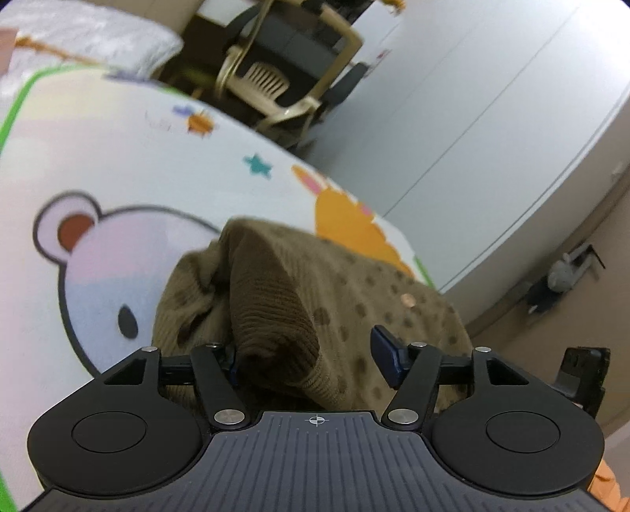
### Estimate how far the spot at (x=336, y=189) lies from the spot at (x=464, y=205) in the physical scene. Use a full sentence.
A straight line from the spot at (x=464, y=205) to the spot at (x=336, y=189) would be 0.532 meters long.

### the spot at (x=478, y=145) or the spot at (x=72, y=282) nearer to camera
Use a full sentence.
Of the spot at (x=478, y=145) and the spot at (x=72, y=282), the lower depth value goes to the spot at (x=72, y=282).

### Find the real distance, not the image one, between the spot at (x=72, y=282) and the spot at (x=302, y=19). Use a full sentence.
The Euclidean distance from the spot at (x=72, y=282) to the spot at (x=302, y=19) measures 1.161 meters.

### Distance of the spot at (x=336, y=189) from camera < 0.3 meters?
nope

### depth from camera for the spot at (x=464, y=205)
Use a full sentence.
The spot at (x=464, y=205) sits 0.792 meters from the camera.

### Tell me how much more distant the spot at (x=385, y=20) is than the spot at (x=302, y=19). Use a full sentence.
The spot at (x=385, y=20) is more remote from the camera than the spot at (x=302, y=19) by 0.286 meters.

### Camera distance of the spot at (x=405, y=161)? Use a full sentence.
The spot at (x=405, y=161) lies at roughly 0.993 meters from the camera.

